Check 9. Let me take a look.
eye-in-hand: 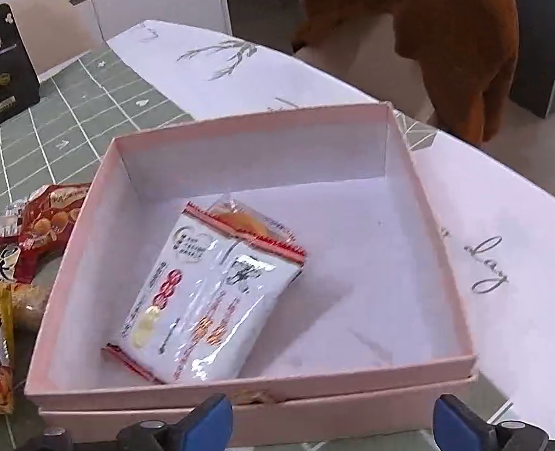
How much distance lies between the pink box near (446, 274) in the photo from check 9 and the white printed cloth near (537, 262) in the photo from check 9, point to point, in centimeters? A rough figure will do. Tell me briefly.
Approximately 11 centimeters.
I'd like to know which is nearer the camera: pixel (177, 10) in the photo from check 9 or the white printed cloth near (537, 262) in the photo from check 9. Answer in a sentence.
That's the white printed cloth near (537, 262) in the photo from check 9.
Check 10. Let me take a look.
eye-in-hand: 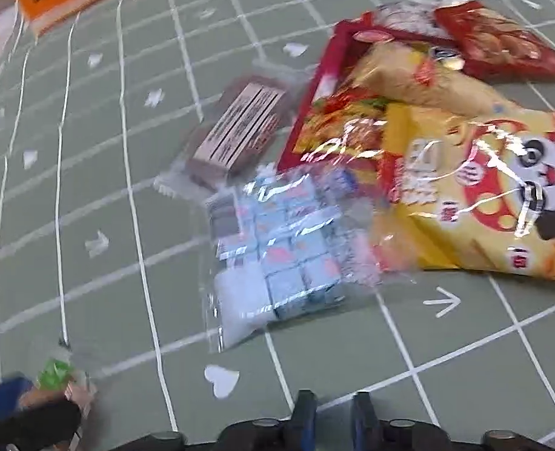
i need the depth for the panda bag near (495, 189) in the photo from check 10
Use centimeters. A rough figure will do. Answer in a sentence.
The camera is 17 centimeters from the panda bag near (495, 189) in the photo from check 10.
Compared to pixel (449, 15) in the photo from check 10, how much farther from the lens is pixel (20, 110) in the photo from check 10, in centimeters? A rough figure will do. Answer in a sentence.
That's about 7 centimeters.
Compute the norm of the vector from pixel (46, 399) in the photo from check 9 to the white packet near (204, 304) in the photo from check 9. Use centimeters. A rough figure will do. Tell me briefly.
Looks like 10 centimeters.
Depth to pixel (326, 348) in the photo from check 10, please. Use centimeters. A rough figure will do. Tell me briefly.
Roughly 18 centimeters from the viewpoint.
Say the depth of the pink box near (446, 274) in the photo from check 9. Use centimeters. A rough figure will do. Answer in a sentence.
The camera is 19 centimeters from the pink box near (446, 274) in the photo from check 9.
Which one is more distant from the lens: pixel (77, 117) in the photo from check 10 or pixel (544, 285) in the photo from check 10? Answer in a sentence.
That's pixel (77, 117) in the photo from check 10.
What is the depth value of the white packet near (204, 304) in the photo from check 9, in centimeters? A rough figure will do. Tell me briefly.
Somewhere near 23 centimeters.
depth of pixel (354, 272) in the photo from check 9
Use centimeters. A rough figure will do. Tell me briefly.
Estimated at 28 centimeters.
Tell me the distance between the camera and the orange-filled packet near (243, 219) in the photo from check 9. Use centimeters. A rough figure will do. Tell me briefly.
27 centimeters or so.
